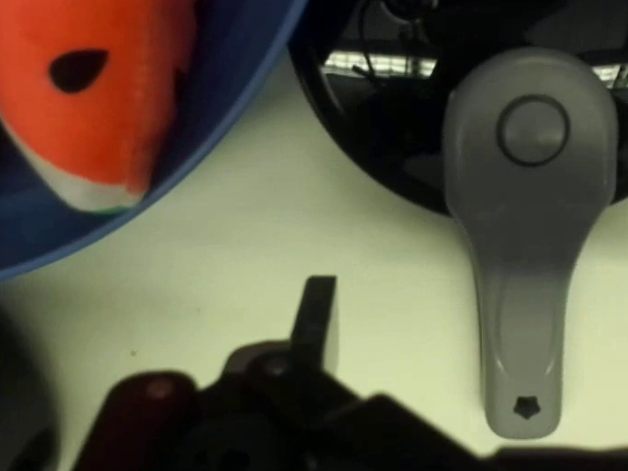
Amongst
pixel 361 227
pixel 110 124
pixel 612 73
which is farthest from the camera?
pixel 361 227

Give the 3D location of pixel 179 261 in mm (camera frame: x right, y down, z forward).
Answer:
(-40, 8, 207)

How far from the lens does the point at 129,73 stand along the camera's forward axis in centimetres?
13.8

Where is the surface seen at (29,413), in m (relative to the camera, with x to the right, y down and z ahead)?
(-0.084, 0.053, 0.213)

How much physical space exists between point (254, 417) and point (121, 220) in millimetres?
70

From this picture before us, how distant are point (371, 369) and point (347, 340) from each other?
12 mm

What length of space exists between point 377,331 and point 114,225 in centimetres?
8.5

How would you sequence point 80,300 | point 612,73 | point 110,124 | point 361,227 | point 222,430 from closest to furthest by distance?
point 222,430 → point 110,124 → point 612,73 → point 361,227 → point 80,300

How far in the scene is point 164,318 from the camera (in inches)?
8.43

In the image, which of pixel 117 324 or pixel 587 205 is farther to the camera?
pixel 117 324

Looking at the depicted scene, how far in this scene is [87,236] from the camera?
0.166 metres

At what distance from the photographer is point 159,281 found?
21.0cm

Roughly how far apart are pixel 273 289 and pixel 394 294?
0.121ft

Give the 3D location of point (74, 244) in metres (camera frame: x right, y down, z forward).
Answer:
(-0.057, 0.002, 0.167)

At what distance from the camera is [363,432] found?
9.2cm

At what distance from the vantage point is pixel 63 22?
13.0 cm

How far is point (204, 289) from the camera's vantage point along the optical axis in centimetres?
20.9

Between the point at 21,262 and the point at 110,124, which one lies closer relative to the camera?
the point at 110,124

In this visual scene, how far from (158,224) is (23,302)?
52mm

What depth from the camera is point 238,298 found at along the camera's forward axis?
20.9 cm

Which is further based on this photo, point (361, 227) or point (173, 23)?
point (361, 227)

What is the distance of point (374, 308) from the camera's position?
0.669ft

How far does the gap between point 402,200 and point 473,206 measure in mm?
27
